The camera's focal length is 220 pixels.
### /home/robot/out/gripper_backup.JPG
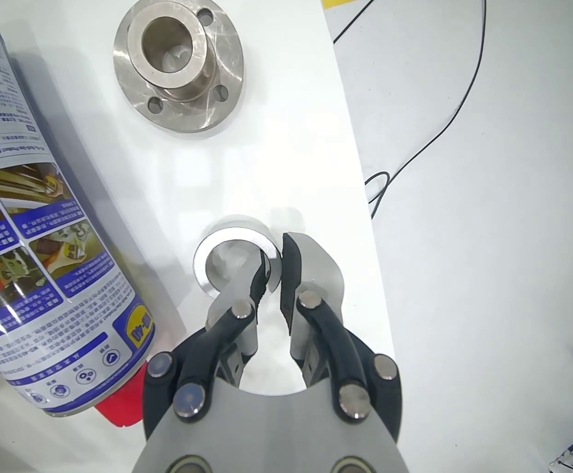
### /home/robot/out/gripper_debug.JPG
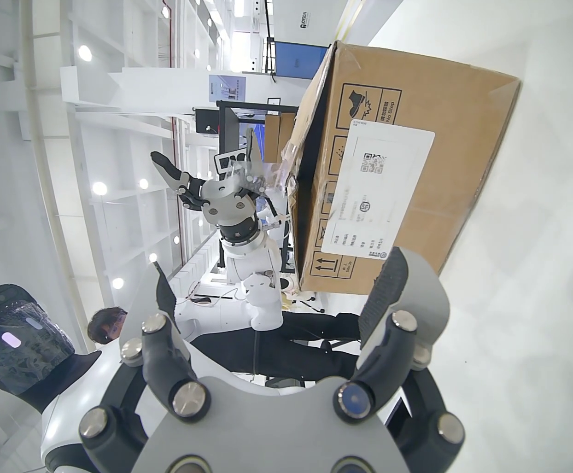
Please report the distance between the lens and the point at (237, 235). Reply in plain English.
It's about 34.0 centimetres away.
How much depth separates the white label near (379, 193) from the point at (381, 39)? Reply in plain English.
It's 24.1 centimetres farther away.
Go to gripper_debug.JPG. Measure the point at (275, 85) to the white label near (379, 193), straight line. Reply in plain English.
Roughly 470.5 centimetres in a straight line.
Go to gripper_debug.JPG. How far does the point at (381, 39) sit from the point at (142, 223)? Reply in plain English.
Around 564.8 centimetres.
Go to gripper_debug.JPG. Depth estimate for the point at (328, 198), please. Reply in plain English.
22.6 centimetres from the camera.
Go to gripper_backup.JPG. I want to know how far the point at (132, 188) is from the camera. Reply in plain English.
Roughly 11.6 centimetres.
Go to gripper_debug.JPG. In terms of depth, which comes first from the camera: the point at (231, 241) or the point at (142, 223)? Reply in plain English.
Should be the point at (231, 241).
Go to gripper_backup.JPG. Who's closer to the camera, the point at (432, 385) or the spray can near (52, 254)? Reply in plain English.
That's the spray can near (52, 254).
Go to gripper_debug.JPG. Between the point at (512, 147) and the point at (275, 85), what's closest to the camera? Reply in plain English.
That's the point at (512, 147).
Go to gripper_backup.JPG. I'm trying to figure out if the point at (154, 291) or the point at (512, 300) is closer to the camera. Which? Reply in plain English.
It's the point at (154, 291).
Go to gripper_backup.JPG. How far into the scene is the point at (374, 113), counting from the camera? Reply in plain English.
About 65.3 centimetres.
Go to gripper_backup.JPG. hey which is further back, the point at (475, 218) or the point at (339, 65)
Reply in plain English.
It's the point at (475, 218).
